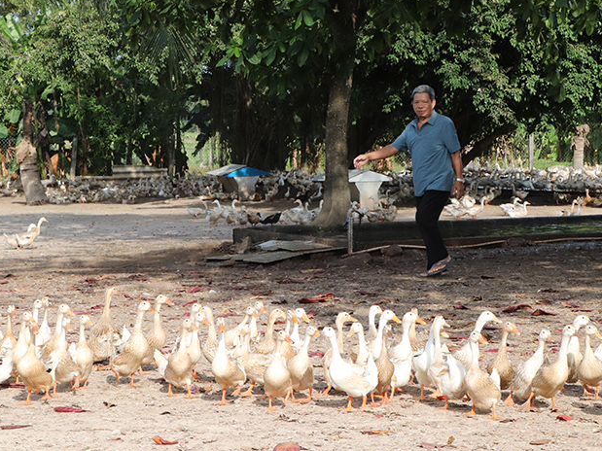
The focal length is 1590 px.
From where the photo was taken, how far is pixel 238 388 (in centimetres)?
1000

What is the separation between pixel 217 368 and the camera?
31.6 ft

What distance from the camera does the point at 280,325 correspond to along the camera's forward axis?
575 inches

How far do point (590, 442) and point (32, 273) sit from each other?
14440 mm

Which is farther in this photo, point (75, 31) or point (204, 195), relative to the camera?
point (204, 195)

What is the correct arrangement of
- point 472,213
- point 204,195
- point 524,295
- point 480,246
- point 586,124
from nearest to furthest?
point 524,295 → point 480,246 → point 472,213 → point 204,195 → point 586,124

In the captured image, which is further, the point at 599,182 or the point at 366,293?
the point at 599,182

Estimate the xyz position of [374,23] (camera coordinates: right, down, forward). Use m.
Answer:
(0.96, -2.62, 20.60)

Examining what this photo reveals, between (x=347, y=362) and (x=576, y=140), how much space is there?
212 ft

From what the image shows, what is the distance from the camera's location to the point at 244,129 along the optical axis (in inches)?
2491

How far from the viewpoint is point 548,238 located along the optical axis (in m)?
23.9

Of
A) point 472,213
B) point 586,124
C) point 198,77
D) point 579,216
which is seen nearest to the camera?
point 579,216

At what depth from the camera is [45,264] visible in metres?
23.6

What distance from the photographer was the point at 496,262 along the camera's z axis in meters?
20.8

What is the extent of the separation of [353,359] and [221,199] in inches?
1964

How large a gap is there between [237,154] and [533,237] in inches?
1661

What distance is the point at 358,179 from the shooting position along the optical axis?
48085 millimetres

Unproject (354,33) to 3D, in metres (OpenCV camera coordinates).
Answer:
(0.90, -3.22, 26.67)

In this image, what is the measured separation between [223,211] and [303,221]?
18.0ft

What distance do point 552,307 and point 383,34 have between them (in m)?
8.80

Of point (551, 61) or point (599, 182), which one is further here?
point (599, 182)

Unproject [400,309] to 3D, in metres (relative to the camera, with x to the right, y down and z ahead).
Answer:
(0.93, 0.79, 14.85)

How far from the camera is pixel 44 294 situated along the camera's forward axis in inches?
691
